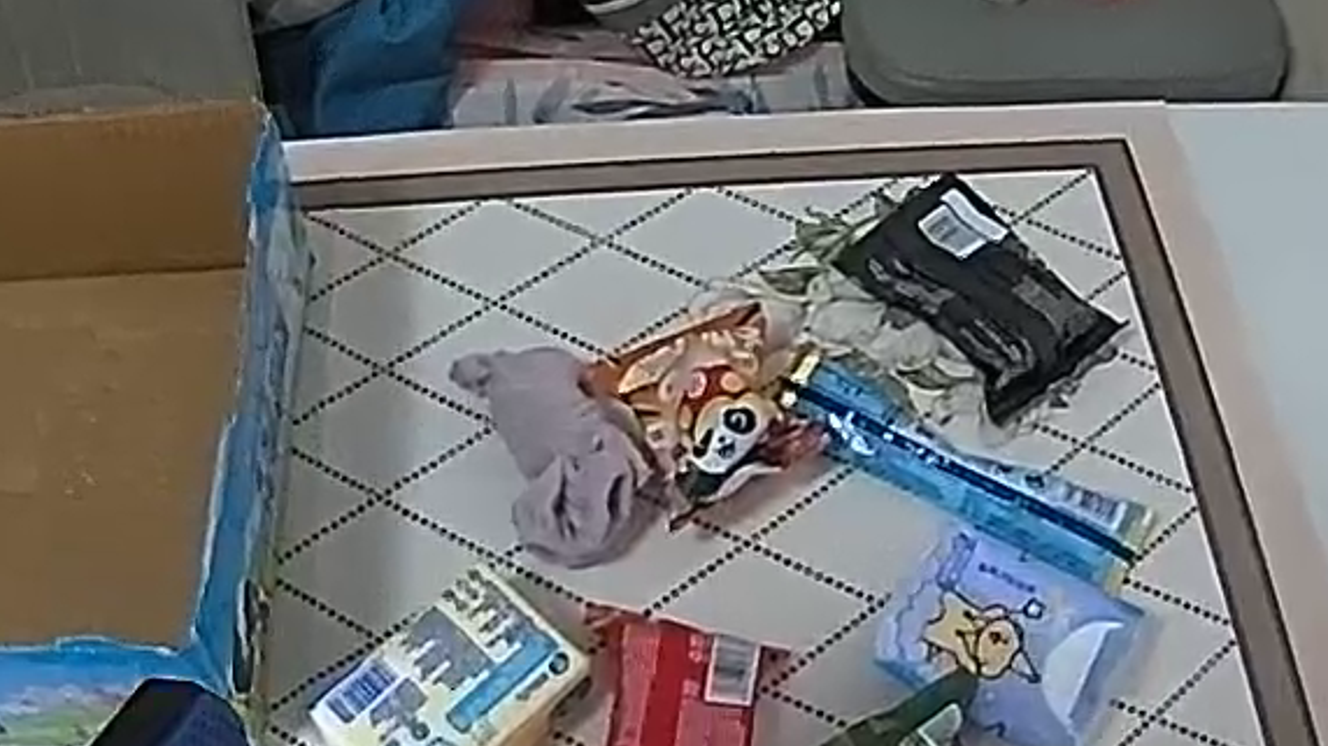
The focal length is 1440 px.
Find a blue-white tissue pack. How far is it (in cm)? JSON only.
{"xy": [1019, 640], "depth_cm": 53.9}
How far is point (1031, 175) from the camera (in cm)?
71.1
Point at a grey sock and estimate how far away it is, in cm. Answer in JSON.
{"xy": [566, 454], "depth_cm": 54.7}
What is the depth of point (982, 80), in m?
1.146
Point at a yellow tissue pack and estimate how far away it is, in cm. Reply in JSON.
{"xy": [450, 698], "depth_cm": 47.9}
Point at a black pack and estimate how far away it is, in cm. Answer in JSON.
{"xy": [980, 291], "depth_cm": 64.4}
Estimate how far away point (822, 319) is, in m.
0.646
